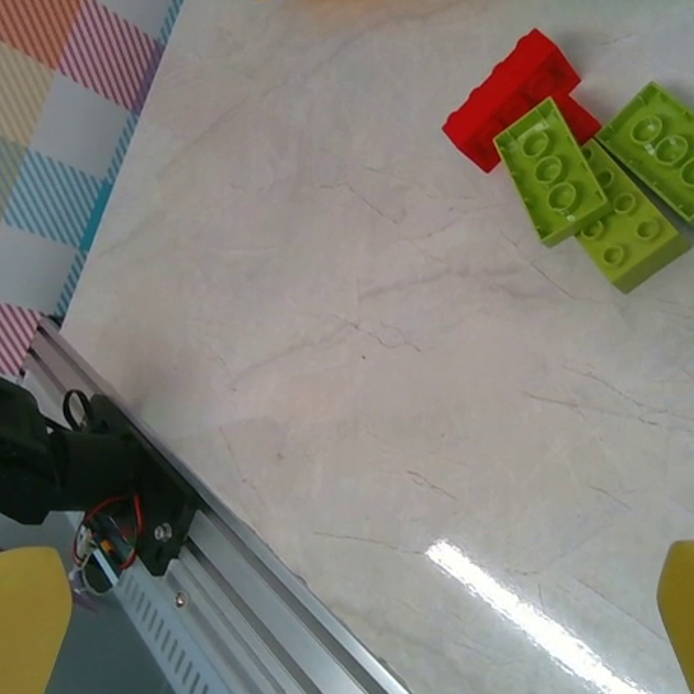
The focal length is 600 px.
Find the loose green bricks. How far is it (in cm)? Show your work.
Pixel: (617, 175)
Opposite edges: (583, 245), (641, 193)
Apparent size = sqrt((641 - 583)^2 + (245 - 193)^2) = 78 px
True size: about 3.1 cm
Distance = focal length * true size / apparent size = 600 * 3.1 / 78 = 23.8 cm
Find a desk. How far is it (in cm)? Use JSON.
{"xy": [375, 364], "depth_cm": 34.9}
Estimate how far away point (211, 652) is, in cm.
38.9
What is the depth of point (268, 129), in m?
0.47
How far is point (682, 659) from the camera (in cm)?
8.8
